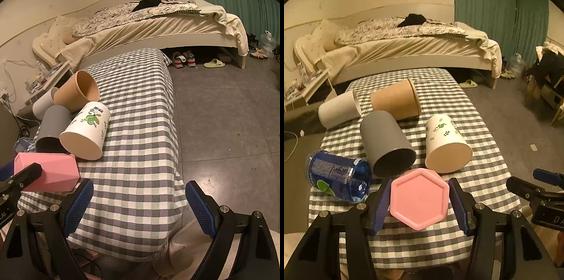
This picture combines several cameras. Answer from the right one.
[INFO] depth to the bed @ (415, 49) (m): 0.999
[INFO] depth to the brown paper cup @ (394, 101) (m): 0.231
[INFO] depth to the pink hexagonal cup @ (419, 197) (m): 0.089
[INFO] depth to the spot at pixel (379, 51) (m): 0.949
